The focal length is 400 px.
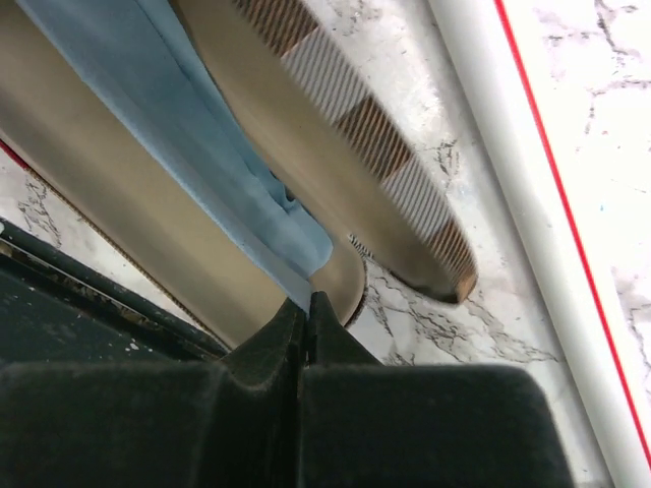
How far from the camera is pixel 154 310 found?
17.9 cm

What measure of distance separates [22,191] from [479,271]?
0.622ft

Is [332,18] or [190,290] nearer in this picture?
[332,18]

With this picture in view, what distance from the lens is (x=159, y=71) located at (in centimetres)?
13.6

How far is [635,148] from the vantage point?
155 mm

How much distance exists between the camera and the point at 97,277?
17.2cm

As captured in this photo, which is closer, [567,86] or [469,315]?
[567,86]

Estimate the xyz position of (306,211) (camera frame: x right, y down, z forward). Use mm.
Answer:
(-9, -14, 160)

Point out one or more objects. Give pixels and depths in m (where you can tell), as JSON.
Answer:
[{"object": "case lid", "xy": [351, 137]}, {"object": "low pipe", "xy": [529, 183], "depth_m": 0.132}, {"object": "tray", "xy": [103, 194], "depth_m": 0.149}, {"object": "cloth", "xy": [194, 133], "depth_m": 0.144}]

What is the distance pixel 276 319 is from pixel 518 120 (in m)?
0.096

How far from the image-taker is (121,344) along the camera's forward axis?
0.183 meters

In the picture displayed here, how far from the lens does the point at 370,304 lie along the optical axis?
17.7 cm

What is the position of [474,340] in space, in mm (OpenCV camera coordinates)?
(68, 43, 185)

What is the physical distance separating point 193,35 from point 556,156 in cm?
12.4

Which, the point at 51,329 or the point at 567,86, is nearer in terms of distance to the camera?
the point at 567,86

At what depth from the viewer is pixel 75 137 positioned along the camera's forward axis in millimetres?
142

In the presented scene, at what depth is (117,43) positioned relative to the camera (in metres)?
0.130

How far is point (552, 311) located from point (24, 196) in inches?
8.51
